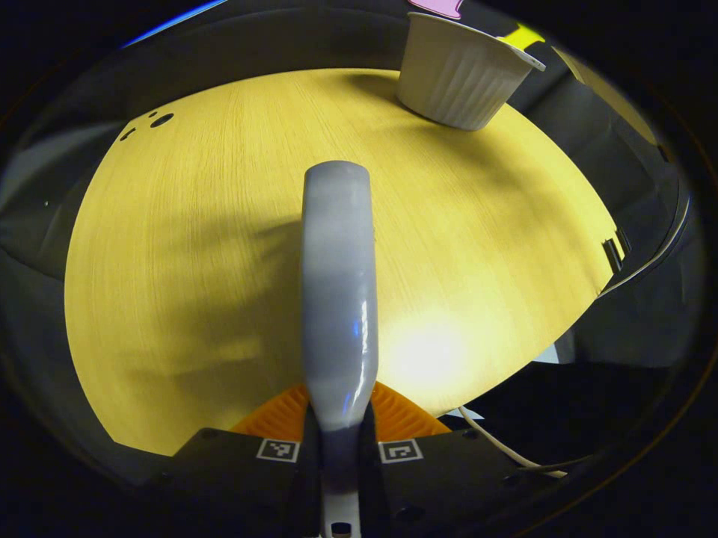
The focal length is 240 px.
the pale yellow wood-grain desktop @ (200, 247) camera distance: 179 mm
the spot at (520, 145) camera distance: 302 mm
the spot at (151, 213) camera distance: 174 mm
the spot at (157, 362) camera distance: 147 mm
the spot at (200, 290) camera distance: 172 mm
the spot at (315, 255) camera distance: 104 mm
